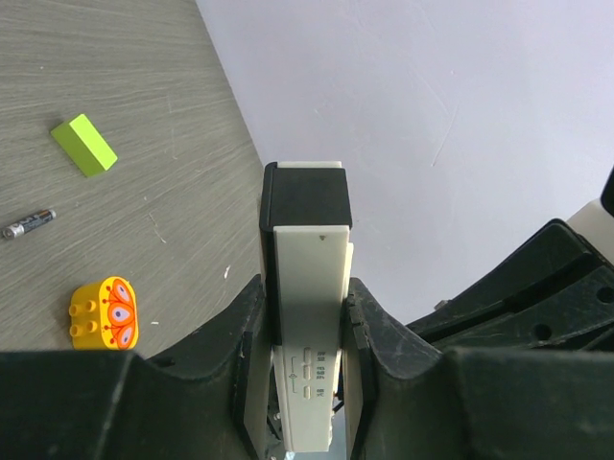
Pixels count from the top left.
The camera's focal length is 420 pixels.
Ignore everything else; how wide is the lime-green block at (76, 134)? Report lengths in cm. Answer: Approximately 3.3 centimeters
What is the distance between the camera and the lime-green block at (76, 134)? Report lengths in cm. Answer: Approximately 35.9 centimeters
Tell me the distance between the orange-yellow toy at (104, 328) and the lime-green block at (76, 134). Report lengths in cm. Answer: Approximately 17.1 centimeters
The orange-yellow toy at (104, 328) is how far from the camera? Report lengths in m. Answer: Approximately 0.320 meters
